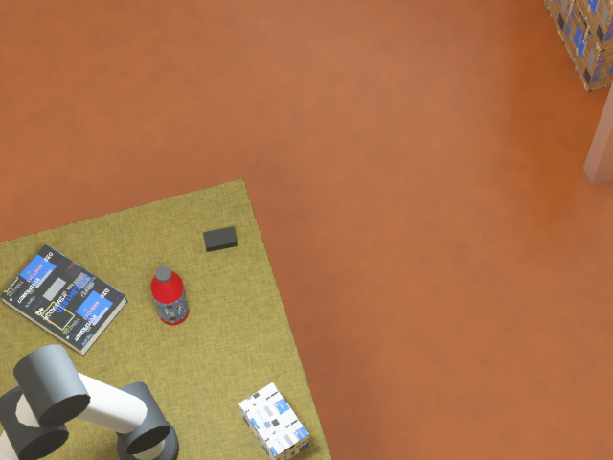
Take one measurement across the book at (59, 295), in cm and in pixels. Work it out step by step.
Real size ≈ 21.8 cm
Edge pixels: (22, 270), (106, 327)
Size in pixels = √((106 - 22)² + (327 - 270)²) = 102 px
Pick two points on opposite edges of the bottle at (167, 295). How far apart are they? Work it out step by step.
Real size ≈ 5.9 cm
Edge pixels: (154, 299), (184, 291)
Size in pixels = √((184 - 154)² + (299 - 291)²) = 31 px
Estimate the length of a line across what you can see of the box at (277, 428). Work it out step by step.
Real size ≈ 13.6 cm
Edge pixels: (254, 394), (294, 453)
Size in pixels = √((294 - 254)² + (453 - 394)²) = 71 px
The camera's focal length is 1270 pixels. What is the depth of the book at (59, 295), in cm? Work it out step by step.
Depth = focal length · real size / size in pixels = 1270 · 21.8 / 102 = 271.4 cm
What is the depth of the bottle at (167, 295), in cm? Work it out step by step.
Depth = focal length · real size / size in pixels = 1270 · 5.9 / 31 = 241.7 cm
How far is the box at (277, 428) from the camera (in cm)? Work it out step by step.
Depth = focal length · real size / size in pixels = 1270 · 13.6 / 71 = 243.3 cm
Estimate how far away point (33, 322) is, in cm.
258.8
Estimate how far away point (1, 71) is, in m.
3.727
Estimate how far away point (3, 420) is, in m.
2.066
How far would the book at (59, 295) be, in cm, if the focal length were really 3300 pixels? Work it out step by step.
Depth = focal length · real size / size in pixels = 3300 · 21.8 / 102 = 705.3 cm
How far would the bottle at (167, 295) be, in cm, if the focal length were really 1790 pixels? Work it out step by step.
Depth = focal length · real size / size in pixels = 1790 · 5.9 / 31 = 340.7 cm
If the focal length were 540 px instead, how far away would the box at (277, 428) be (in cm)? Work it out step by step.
Depth = focal length · real size / size in pixels = 540 · 13.6 / 71 = 103.4 cm
